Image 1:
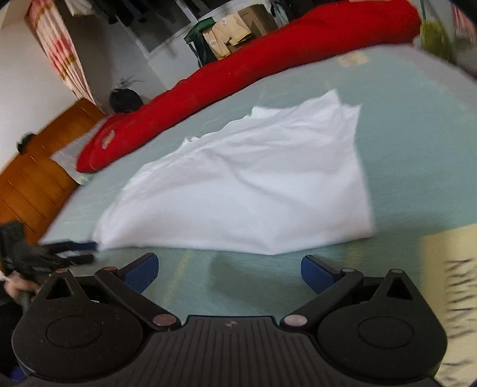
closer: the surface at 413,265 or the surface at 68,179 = the surface at 413,265
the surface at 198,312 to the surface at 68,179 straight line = 60 inches
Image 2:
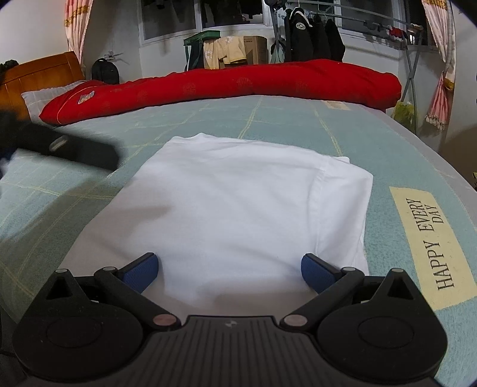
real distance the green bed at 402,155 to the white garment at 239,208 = 13 inches
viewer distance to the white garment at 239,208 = 7 inches
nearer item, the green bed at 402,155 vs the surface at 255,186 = the surface at 255,186
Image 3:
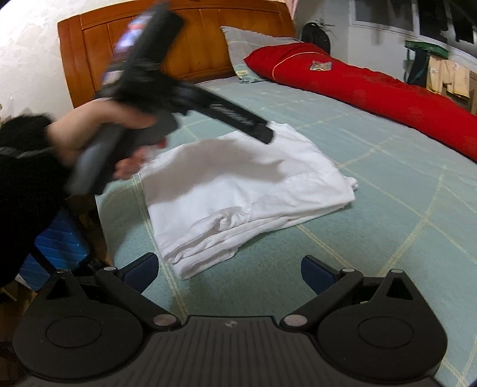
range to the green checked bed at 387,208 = 9 inches
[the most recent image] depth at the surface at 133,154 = 7 inches
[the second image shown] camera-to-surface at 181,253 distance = 6 inches
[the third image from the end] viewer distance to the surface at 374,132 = 8 inches
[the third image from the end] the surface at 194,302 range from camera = 7 inches
